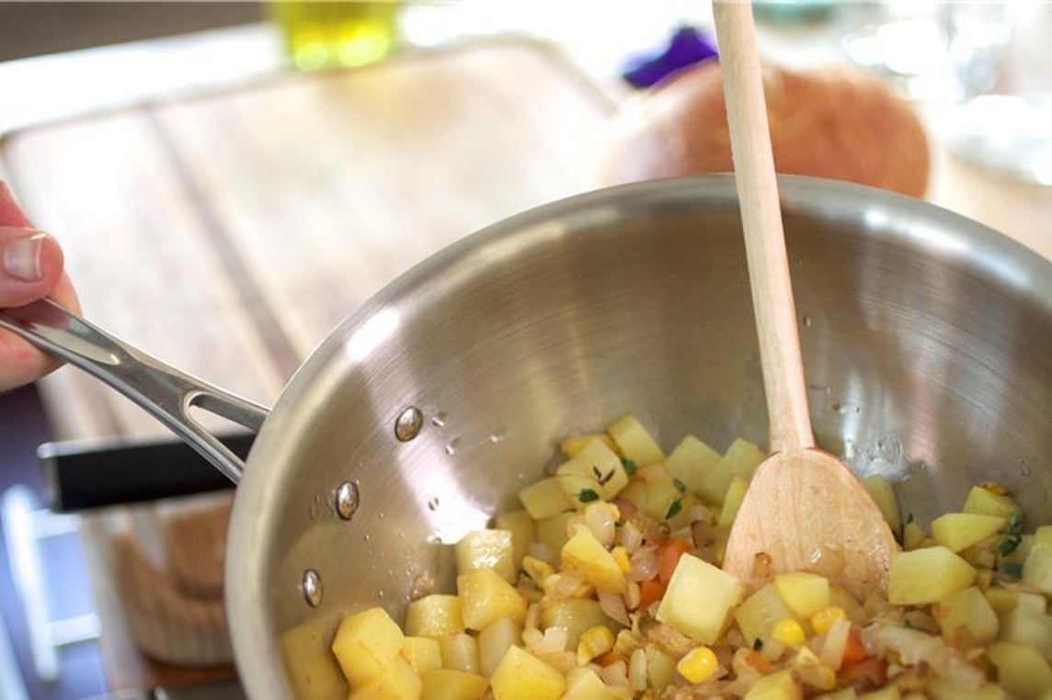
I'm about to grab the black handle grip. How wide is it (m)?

roughly 0.020 m

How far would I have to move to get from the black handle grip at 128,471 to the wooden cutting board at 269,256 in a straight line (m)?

0.243 m

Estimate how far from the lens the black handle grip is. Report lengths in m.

Around 0.772 m.

